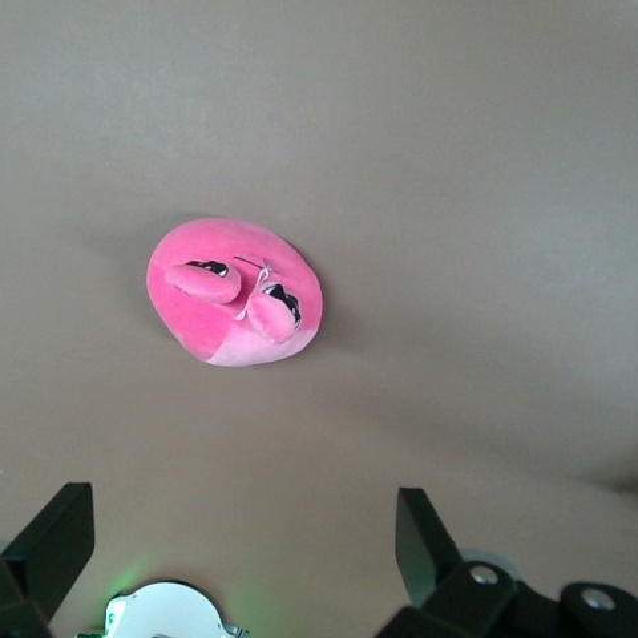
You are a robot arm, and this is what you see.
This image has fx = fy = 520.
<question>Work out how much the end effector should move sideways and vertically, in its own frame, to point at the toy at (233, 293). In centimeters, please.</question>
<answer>left: 2.7; up: 6.5</answer>
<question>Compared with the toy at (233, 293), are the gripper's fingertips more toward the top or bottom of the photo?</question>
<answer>bottom</answer>
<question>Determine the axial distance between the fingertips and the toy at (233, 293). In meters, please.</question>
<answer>0.268</answer>
